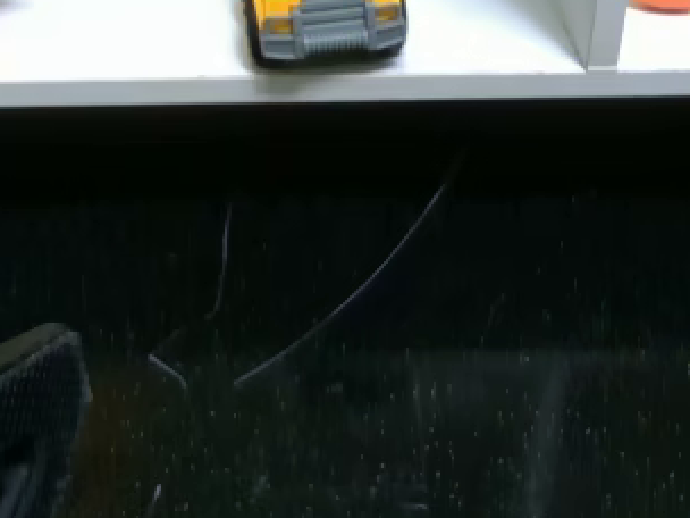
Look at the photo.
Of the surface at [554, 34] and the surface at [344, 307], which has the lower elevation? It's the surface at [344, 307].
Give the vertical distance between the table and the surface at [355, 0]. It's 0.127 m up.
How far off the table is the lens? The camera is at 0.231 m.
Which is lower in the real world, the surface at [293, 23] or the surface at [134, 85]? The surface at [134, 85] is lower.
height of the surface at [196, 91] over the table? Its height is 0.085 m.
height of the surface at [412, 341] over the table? It's 0.000 m up.
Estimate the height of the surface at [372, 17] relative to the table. It's 0.121 m up.
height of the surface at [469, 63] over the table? Its height is 0.091 m.
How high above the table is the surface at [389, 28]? Its height is 0.116 m.
